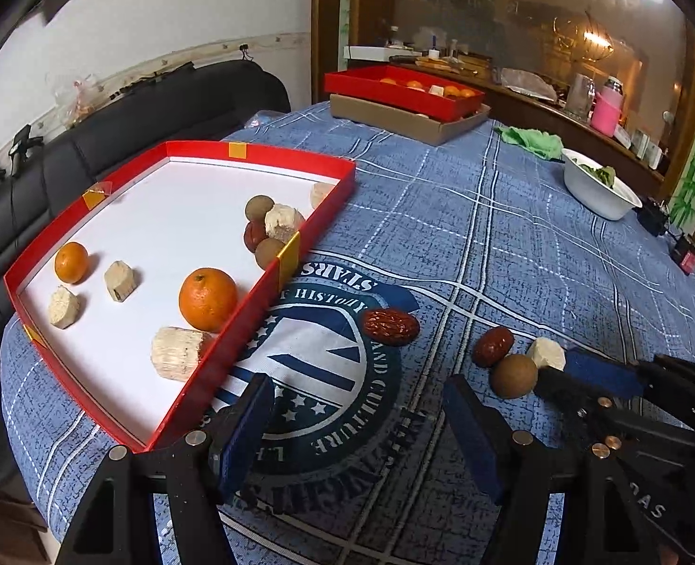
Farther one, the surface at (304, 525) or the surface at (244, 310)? surface at (244, 310)
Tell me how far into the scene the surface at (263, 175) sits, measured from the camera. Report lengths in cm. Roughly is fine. 27
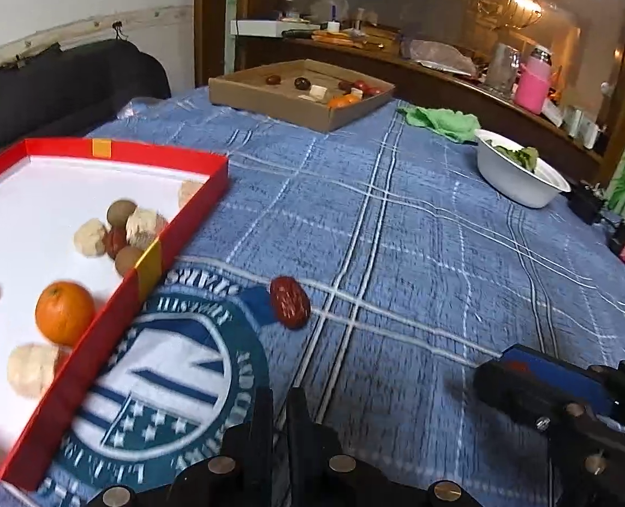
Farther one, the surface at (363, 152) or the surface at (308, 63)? surface at (308, 63)
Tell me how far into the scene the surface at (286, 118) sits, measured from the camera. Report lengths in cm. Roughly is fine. 43
